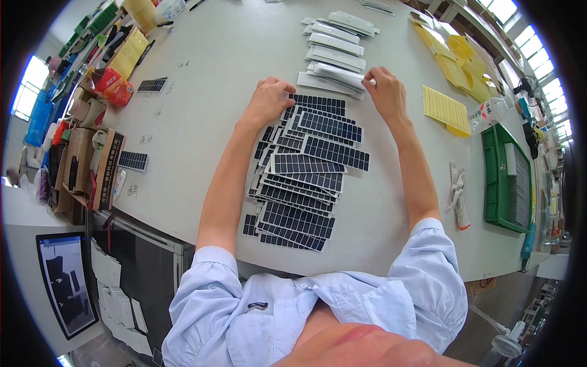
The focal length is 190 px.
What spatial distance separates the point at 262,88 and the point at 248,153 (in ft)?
0.425

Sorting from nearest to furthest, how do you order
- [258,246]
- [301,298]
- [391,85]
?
[301,298], [391,85], [258,246]

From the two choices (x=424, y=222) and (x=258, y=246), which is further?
(x=258, y=246)

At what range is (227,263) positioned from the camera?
0.799 feet

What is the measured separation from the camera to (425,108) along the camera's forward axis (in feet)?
1.232

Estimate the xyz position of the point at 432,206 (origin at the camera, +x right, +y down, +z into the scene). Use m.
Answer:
(0.277, 0.035, 0.288)

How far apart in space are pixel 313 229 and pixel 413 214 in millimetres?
208

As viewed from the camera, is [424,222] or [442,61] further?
[442,61]

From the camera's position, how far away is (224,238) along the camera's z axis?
0.293 metres

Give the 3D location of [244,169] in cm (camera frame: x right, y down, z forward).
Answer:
(-7.9, -3.2, 31.9)

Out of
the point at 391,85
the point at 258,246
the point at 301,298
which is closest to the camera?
the point at 301,298

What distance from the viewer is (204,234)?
0.282 meters

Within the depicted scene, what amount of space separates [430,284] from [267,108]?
1.178ft

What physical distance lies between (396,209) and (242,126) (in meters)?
0.348

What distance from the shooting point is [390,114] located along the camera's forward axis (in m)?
0.289

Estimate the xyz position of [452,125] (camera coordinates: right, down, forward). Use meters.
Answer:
(0.449, -0.173, 0.352)

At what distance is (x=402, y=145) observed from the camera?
29.6 cm

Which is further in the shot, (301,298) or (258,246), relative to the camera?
(258,246)

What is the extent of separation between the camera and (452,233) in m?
0.349

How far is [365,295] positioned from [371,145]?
0.291 m

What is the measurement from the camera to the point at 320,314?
20.4cm

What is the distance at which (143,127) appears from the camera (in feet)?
1.220

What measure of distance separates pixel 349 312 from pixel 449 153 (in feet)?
1.564
